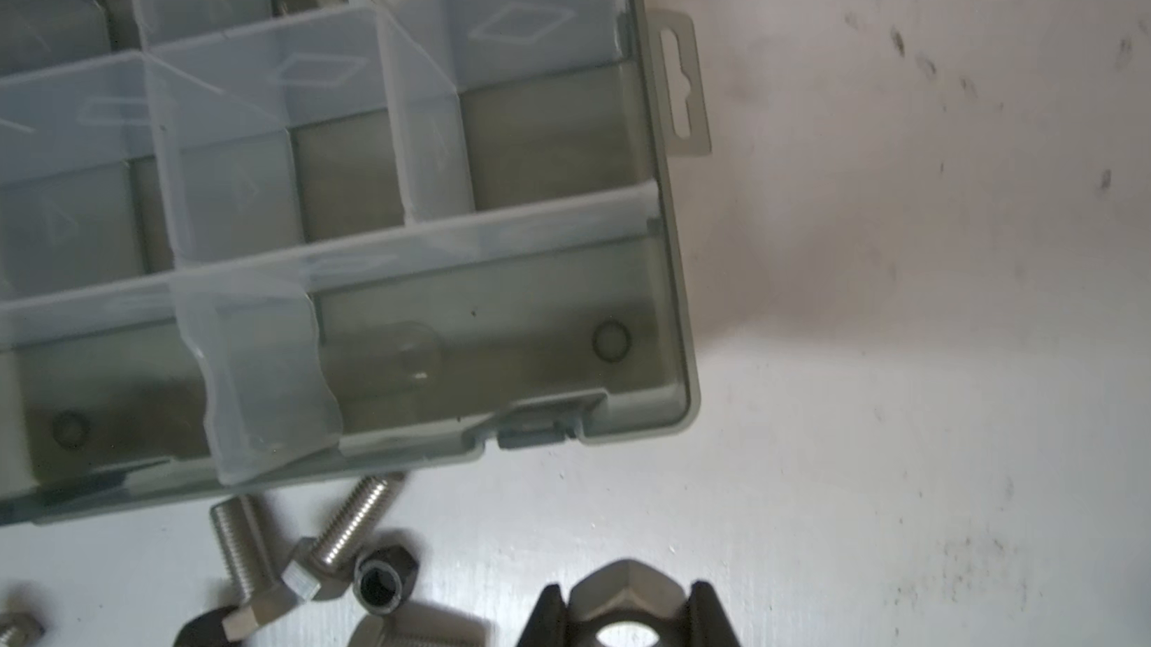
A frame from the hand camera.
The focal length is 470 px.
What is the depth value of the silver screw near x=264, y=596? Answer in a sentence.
The estimated depth of the silver screw near x=264, y=596 from the camera is 0.183 metres.
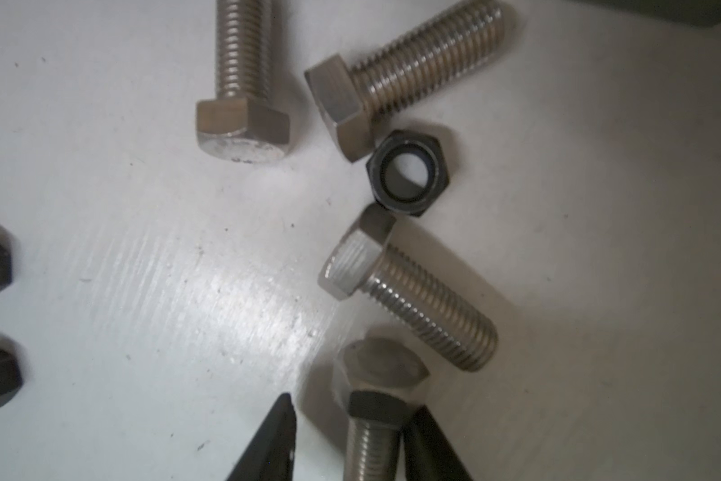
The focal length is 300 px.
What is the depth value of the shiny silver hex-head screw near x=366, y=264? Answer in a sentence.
The estimated depth of the shiny silver hex-head screw near x=366, y=264 from the camera is 0.074 metres.
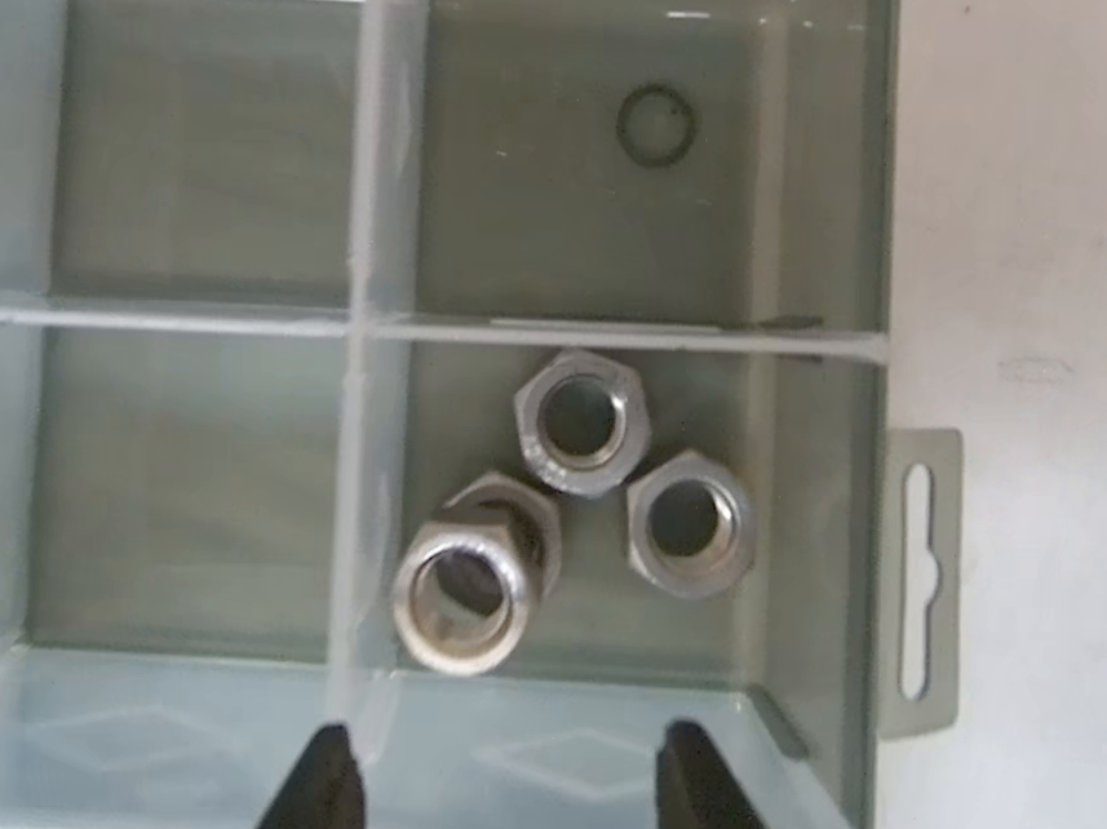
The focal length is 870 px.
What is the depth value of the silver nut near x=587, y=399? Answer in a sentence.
The estimated depth of the silver nut near x=587, y=399 from the camera is 0.164 metres.
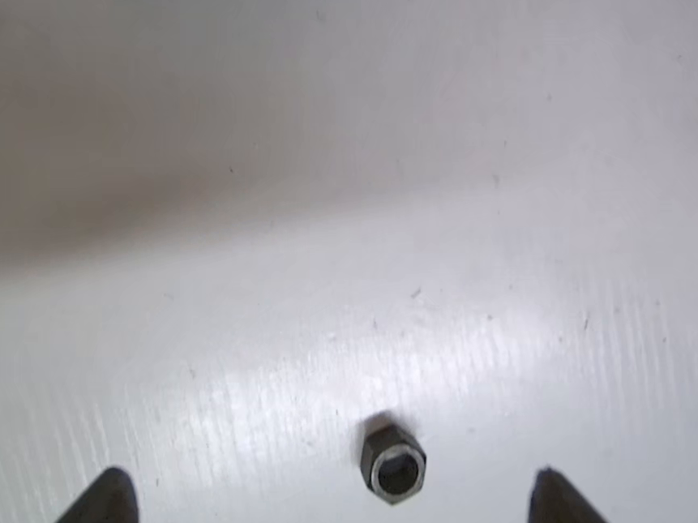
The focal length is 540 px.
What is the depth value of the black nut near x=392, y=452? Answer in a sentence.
The estimated depth of the black nut near x=392, y=452 from the camera is 0.186 metres.
